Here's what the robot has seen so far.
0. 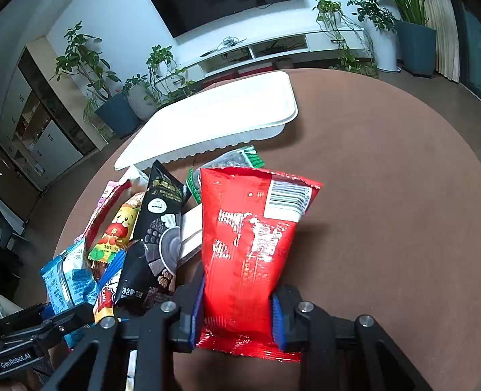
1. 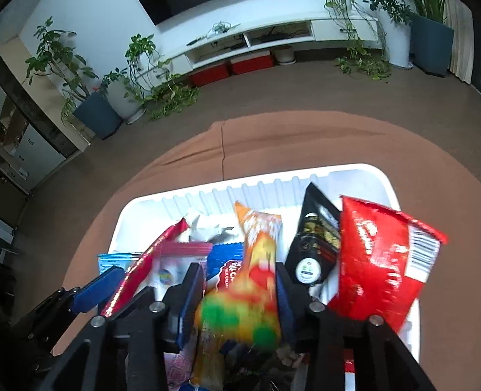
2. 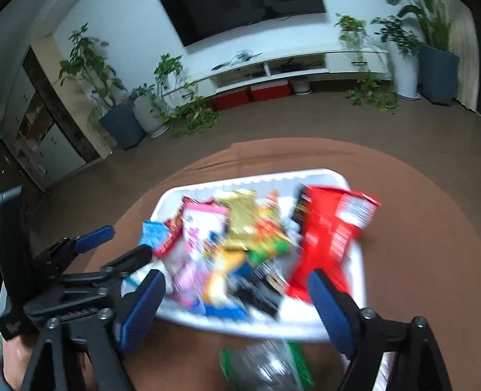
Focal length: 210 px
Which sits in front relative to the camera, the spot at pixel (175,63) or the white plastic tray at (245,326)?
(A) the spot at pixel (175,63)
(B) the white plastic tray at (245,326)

B

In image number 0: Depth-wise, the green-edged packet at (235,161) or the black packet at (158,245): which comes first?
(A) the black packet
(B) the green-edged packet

A

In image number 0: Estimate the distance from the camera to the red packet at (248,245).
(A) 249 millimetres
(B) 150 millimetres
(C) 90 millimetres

C

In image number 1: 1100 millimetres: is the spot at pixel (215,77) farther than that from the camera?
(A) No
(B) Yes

B

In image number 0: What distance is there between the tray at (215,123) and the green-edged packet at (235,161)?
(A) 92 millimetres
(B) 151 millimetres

B

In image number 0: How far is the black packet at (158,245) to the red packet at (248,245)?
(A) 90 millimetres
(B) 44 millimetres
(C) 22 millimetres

A

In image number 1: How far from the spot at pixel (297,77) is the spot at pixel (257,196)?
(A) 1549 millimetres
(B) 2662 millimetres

A

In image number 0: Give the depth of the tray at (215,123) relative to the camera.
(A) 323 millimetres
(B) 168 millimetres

A

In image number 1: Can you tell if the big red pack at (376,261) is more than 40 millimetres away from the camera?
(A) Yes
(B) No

A

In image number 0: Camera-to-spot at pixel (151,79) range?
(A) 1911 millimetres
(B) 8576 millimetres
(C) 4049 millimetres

A

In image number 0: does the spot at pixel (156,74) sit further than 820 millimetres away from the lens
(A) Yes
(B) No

A

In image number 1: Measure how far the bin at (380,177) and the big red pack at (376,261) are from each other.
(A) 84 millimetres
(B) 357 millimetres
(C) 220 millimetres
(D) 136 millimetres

A

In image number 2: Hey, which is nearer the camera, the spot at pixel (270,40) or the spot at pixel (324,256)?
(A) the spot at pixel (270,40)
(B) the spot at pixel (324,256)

B

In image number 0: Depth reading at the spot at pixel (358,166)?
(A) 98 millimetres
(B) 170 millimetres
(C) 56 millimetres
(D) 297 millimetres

B

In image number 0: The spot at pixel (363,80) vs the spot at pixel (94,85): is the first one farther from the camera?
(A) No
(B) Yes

A

